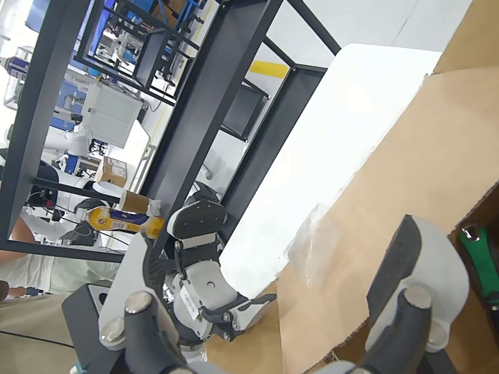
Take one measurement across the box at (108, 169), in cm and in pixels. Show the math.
Physical span ≈ 17.4 cm
Edges: (98, 167), (126, 174)
Apparent span = sqrt((126 - 98)^2 + (174 - 167)^2) = 29 px
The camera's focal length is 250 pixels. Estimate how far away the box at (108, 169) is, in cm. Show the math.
Distance = focal length * physical span / apparent span = 250 * 17.4 / 29 = 150.0 cm
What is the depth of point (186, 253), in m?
0.262
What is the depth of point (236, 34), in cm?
66.0
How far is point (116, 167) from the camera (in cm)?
158.4
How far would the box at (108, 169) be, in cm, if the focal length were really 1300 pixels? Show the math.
Distance = focal length * physical span / apparent span = 1300 * 17.4 / 29 = 780.0 cm
